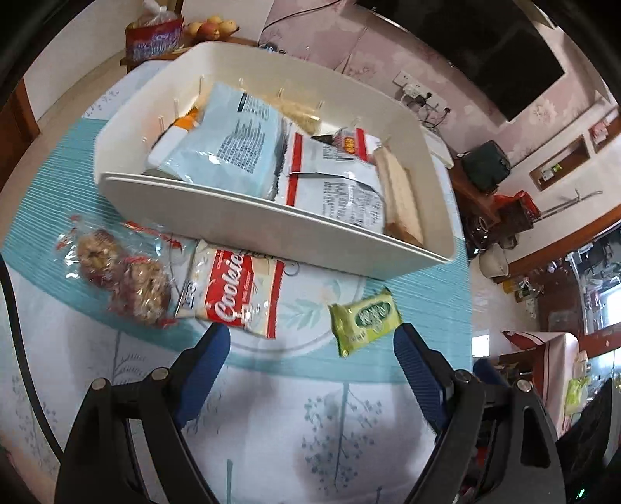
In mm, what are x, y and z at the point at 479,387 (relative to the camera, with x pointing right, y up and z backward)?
(60, -44, -60)

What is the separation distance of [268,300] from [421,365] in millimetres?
137

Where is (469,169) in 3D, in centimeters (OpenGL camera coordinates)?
(99.9, 58.4, -115.7)

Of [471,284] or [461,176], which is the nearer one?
[461,176]

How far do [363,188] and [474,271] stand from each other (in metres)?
1.768

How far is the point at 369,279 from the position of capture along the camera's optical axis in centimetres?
24.6

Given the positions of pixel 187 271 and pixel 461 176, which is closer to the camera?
pixel 187 271

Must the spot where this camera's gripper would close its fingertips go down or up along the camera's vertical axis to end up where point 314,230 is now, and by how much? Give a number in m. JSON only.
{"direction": "up", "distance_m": 0.056}

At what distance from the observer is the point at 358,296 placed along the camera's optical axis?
0.234m

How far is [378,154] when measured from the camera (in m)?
0.237

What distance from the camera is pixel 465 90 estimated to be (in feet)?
2.779

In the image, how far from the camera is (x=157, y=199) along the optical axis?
0.130 metres

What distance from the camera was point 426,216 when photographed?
0.752ft

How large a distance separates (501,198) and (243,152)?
1857 millimetres

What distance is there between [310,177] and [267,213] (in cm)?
5.7

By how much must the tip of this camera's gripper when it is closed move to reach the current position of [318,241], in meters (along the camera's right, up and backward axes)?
(0.007, 0.050, -0.041)

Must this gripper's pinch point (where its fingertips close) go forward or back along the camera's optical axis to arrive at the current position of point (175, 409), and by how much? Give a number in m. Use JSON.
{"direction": "back", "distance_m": 0.073}

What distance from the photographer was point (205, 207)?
0.138 meters

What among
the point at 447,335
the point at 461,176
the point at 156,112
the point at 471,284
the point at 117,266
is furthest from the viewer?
the point at 471,284

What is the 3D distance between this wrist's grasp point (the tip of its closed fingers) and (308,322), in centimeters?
7.9

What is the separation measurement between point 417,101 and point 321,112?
1.101 m

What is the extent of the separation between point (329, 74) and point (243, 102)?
148 mm

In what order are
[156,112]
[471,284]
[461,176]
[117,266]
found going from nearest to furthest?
[117,266] < [156,112] < [461,176] < [471,284]

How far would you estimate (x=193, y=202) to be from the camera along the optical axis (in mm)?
133

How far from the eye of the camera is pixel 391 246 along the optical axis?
16.6 centimetres

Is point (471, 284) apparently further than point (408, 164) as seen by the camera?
Yes

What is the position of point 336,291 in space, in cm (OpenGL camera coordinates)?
(2.6, -2.7, -22.7)
